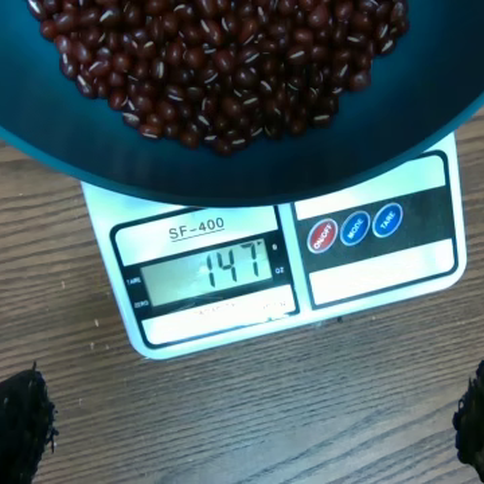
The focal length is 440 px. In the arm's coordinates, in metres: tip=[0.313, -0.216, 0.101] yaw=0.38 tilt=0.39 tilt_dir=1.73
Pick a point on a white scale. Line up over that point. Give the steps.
White scale: pixel (229, 274)
Where the gripper would land: (243, 304)
Error right in the image: about -0.006 m
Error up in the image: about 0.013 m
Image right, in the arm's axes = (cos(yaw), sin(yaw)) = (cos(0.38), sin(0.38)) = (0.929, 0.371)
Image up, in the arm's axes = (-sin(yaw), cos(yaw)) = (-0.371, 0.929)
Move = error right * image right + error up * image up = -0.006 * (0.929, 0.371) + 0.013 * (-0.371, 0.929) = (-0.010, 0.010) m
Goal = tip + move = (0.313, -0.216) + (-0.010, 0.010) = (0.303, -0.206) m
Distance to move = sqrt((-0.010)^2 + 0.010^2) = 0.014 m
Lined up to begin with (within 0.02 m)? 0.014 < 0.02, so yes
